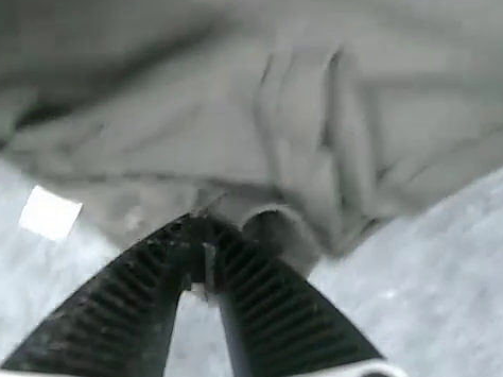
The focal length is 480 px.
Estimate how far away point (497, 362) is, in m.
0.209
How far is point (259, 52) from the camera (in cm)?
14.7
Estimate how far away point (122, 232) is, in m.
0.171
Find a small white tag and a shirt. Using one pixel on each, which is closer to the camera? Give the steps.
Small white tag: at (49, 213), depth ≈ 17.8 cm
Shirt: at (253, 120), depth ≈ 15.6 cm
Comparison: 15.6 < 17.8
Closer to the camera: shirt
